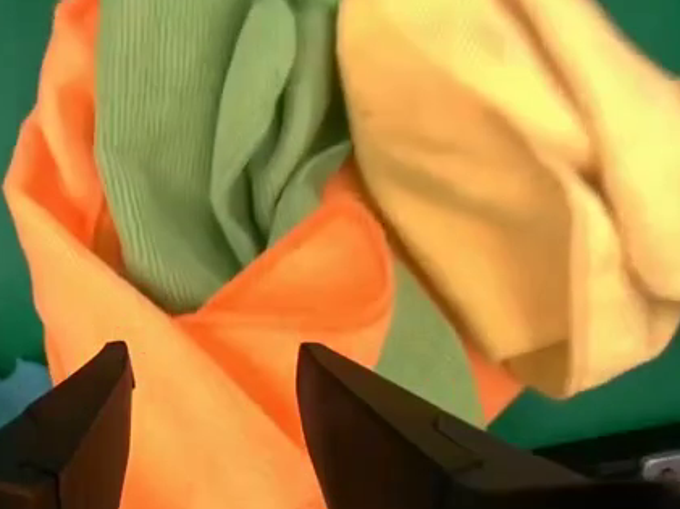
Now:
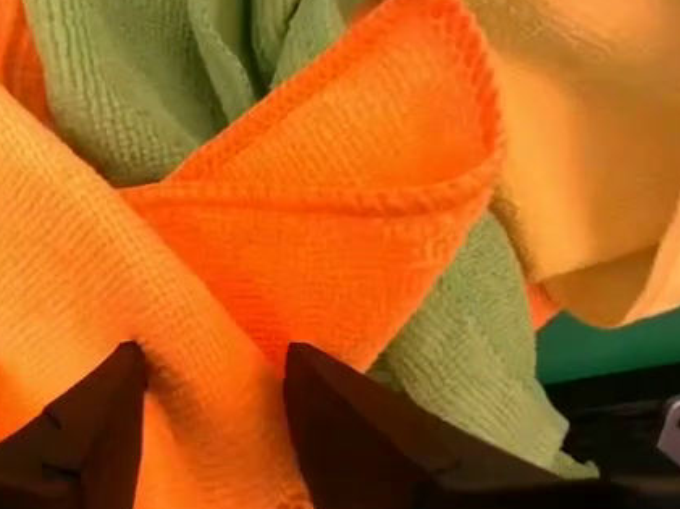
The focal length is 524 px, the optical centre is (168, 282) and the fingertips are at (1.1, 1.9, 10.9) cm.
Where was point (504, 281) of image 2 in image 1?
[454, 365]
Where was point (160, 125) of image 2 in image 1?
[196, 273]
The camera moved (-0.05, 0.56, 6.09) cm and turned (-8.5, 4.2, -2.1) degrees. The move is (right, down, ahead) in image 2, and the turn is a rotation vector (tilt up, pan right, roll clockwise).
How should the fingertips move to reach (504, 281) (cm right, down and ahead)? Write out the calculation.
In image 1: (454, 365)
Lens distortion: small
Corrected for the turn = (454, 365) rotated by (8.5, -4.2, 2.1) degrees = (401, 294)
Shift in x = 401 − 504 = -103 px
Pixels from centre = 401 − 168 = 233 px
Depth = (focal length × move right − pixels from centre × move ahead) ÷ shift = (524 × (-0.05) − 233 × 6.09) ÷ (-103) = (-26.2 − 1418.97) ÷ (-103) = -1445.17 ÷ (-103) = 14.0 cm
Right of the camera = (x − centre x) × depth ÷ focal length = (504 − 168) × 14.0 ÷ 524 = 9.0 cm
Down from the camera = (y − centre y) × depth ÷ focal length = (281 − 282) × 14.0 ÷ 524 = 0.0 cm
Offset = (right, down, depth) − fingertips = (9.0, 0.0, 14.0) − (1.1, 1.9, 10.9) = (7.9, -1.9, 3.1) cm
Would closing now pinch that exact spot? no
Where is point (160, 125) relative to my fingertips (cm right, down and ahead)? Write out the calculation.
In image 1: (196, 273)
Lens distortion: small
Corrected for the turn = (196, 273) rotated by (8.5, -4.2, 2.1) degrees = (159, 195)
Shift in y = 195 − 125 = 70 px
Pixels from centre = 195 − 282 = -87 px
Depth = (focal length × move down − pixels from centre × move ahead) ÷ shift = (524 × 0.56 − (-87) × 6.09) ÷ 70 = (293.44 − (-529.83)) ÷ 70 = 823.27 ÷ 70 = 11.8 cm
Right of the camera = (x − centre x) × depth ÷ focal length = (160 − 168) × 11.8 ÷ 524 = -0.2 cm
Down from the camera = (y − centre y) × depth ÷ focal length = (125 − 282) × 11.8 ÷ 524 = -3.5 cm
Offset = (right, down, depth) − fingertips = (-0.2, -3.5, 11.8) − (1.1, 1.9, 10.9) = (-1.3, -5.4, 0.9) cm
Would closing now pinch that exact spot? no
